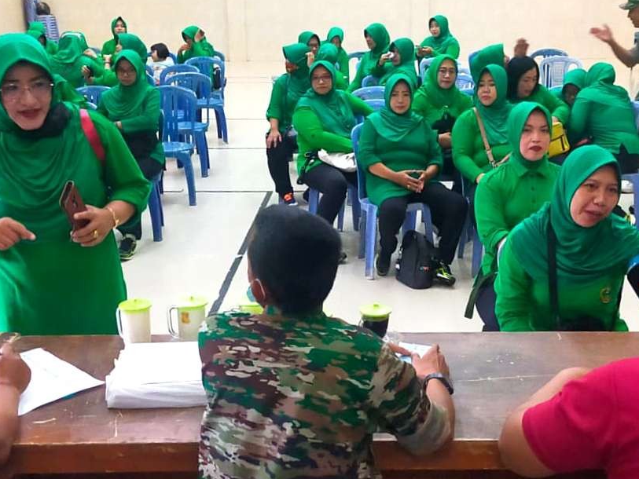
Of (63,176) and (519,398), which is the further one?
(63,176)

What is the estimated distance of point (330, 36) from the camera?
373 inches

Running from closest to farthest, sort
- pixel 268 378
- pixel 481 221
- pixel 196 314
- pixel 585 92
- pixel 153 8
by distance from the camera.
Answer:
pixel 268 378 → pixel 196 314 → pixel 481 221 → pixel 585 92 → pixel 153 8

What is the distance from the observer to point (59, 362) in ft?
6.26

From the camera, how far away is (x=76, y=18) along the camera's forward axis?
15.6 meters

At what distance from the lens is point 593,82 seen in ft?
17.7

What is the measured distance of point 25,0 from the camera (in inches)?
601

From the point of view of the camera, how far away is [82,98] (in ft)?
20.7

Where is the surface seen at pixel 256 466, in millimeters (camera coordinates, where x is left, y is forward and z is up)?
(101, 1352, -369)

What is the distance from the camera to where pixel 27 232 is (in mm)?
2274

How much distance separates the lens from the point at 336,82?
5.82 m

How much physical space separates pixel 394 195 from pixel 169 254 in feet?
4.88

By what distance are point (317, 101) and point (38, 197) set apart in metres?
3.31

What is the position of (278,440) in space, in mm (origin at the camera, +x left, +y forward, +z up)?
(65, 1338, -324)

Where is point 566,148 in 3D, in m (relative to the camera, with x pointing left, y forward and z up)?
(-1.45, 4.80, 0.54)

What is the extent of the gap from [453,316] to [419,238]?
2.14 ft

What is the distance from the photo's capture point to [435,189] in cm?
472

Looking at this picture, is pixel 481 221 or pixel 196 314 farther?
pixel 481 221

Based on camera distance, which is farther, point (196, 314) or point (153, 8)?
point (153, 8)

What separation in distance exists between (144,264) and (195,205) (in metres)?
1.28

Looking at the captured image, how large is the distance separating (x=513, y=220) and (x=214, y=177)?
13.3 ft

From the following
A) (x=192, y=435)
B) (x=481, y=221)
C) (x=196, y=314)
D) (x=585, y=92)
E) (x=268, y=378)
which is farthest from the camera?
(x=585, y=92)

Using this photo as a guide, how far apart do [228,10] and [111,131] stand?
13202 mm
